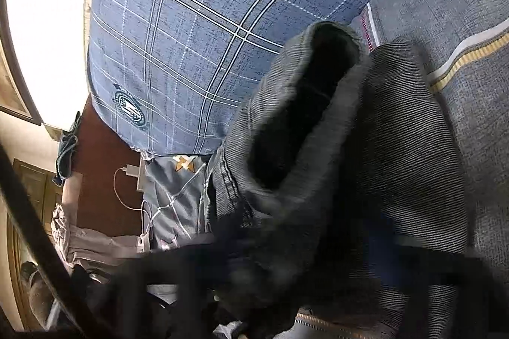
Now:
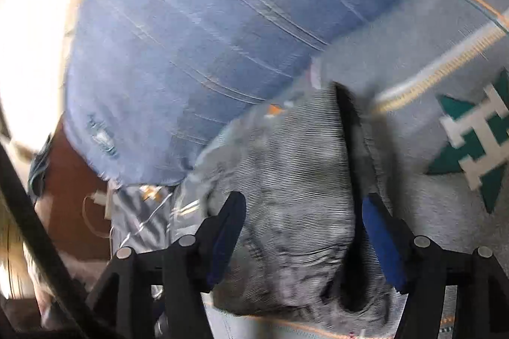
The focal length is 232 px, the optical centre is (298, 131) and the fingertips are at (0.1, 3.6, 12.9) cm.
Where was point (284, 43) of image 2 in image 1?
out of view
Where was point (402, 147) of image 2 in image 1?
[497, 108]
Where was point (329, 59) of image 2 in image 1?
[384, 3]
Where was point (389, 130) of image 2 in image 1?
[480, 85]
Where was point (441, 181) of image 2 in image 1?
out of view
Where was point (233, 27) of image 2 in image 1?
out of view
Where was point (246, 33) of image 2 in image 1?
out of view
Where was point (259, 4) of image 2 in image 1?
out of view
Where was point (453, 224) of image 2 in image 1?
out of view
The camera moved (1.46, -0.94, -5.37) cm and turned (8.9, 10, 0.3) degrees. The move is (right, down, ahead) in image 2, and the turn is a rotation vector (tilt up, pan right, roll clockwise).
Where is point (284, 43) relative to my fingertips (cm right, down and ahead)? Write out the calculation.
Match in image 1: out of view, so can't triangulate
Estimated depth: about 31.9 cm
Right of the camera: about -2.0 cm
Down from the camera: about -12.8 cm
From the fingertips = (right, down, depth) - fingertips = (-2.0, -12.8, 31.9) - (0.1, 3.6, 12.9) = (-2.1, -16.4, 19.0) cm
Between the fingers? no
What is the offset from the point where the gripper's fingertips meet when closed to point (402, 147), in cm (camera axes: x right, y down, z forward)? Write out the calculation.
Match in image 1: (497, 108)
Lens distortion: too large to triangulate
Estimated depth: about 16.4 cm
Right of the camera: about 7.9 cm
Down from the camera: about 1.2 cm
From the fingertips = (right, down, depth) - fingertips = (7.9, 1.2, 16.4) - (0.1, 3.6, 12.9) = (7.8, -2.4, 3.5) cm
Between the fingers? no
